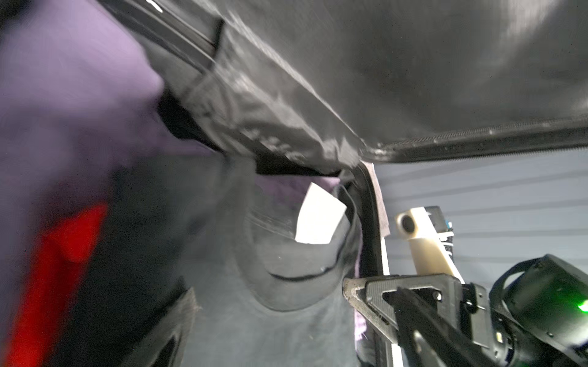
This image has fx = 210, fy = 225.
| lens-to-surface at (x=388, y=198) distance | 0.695 m |
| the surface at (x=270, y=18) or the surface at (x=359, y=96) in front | the surface at (x=270, y=18) |
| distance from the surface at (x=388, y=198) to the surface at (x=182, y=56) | 0.703 m |
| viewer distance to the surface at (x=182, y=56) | 0.115 m |
